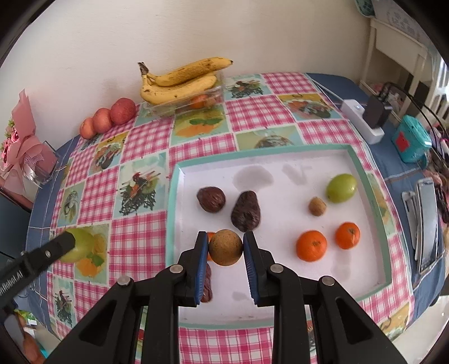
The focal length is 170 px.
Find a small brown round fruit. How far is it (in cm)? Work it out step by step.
Location: (225, 245)
Opposite edges: (216, 263), (235, 232)
Size in the image = sqrt((235 - 216)**2 + (263 - 232)**2) = 36 px
Actual size ~ 2.5 cm
Depth = focal length * actual size / size in the image = 170 * 2.5 / 36 = 11.8 cm
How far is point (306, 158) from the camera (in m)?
0.26
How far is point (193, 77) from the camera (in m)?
0.33
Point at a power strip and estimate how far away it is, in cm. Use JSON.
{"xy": [351, 107], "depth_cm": 26.6}
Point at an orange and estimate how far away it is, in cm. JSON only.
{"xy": [312, 243], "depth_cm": 16.9}
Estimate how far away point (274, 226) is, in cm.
21.7
